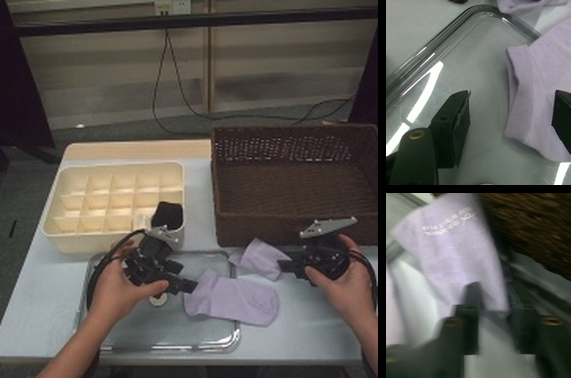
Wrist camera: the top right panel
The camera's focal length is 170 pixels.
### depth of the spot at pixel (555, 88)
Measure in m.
0.140 m

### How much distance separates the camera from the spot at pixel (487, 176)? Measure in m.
0.113 m

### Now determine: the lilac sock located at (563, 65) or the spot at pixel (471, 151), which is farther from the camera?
the lilac sock located at (563, 65)

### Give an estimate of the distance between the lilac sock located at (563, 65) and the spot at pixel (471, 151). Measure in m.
0.115 m

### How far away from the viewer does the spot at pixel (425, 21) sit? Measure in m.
0.145 m

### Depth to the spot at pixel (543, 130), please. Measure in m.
0.114 m

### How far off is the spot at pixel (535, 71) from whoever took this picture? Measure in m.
0.125 m

